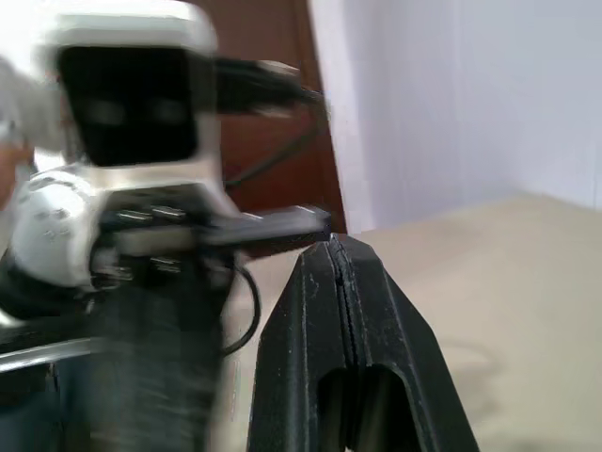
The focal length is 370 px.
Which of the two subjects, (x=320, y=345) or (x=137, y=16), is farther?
(x=137, y=16)

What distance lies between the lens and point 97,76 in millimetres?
109

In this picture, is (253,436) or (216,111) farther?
(216,111)

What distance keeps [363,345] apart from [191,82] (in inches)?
3.81

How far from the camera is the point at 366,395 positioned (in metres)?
0.06

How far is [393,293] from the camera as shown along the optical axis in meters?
0.07

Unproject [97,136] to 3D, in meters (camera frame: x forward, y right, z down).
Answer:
(0.121, -0.066, -0.030)

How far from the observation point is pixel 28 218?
196 millimetres

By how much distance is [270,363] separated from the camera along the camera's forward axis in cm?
6.3

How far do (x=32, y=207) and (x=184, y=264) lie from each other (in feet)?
0.41

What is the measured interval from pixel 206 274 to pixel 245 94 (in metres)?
0.07

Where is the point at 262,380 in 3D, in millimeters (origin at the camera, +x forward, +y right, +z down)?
(61, -6, 25)

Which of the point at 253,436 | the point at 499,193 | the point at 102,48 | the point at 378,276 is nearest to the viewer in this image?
the point at 253,436

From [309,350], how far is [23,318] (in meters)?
0.24

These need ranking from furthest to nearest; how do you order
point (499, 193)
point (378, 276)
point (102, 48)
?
point (499, 193), point (102, 48), point (378, 276)

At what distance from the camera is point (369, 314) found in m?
0.07

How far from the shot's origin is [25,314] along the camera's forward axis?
0.737ft

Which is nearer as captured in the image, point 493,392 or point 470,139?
point 493,392

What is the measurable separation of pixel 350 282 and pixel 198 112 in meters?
0.08

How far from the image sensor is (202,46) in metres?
0.11

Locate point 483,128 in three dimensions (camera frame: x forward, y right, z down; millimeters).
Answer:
(837, 424, -223)

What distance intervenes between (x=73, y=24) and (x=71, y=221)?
121 mm

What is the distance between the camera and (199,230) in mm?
124
